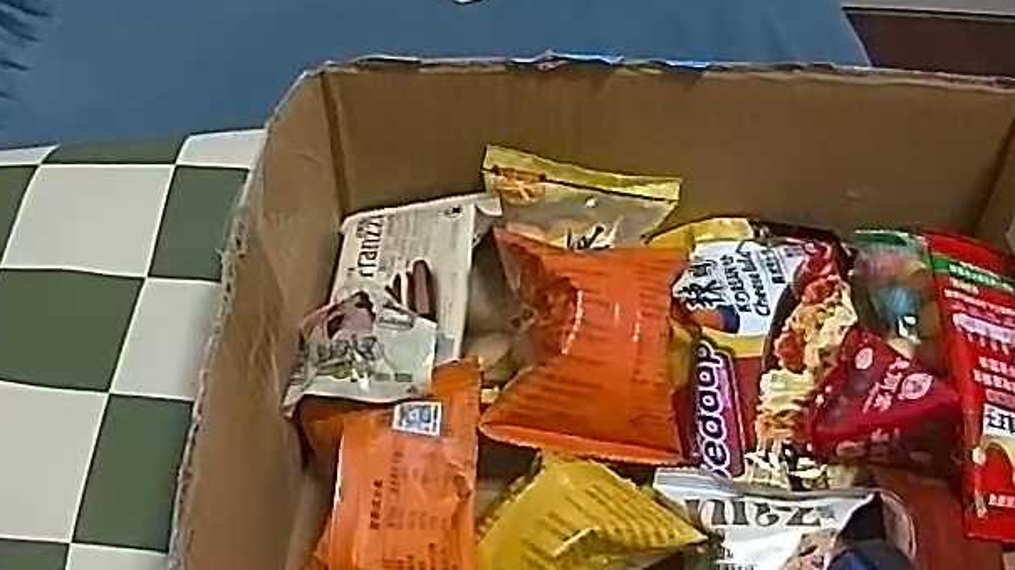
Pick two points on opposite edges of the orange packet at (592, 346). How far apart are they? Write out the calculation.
Physical size ≈ 6.4 cm
Edges: (519, 342), (684, 351)
Size in the image = √((684 − 519)² + (351 − 342)²) = 165 px
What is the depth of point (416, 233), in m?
0.445
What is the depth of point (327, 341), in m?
0.386
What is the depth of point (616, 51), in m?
1.150
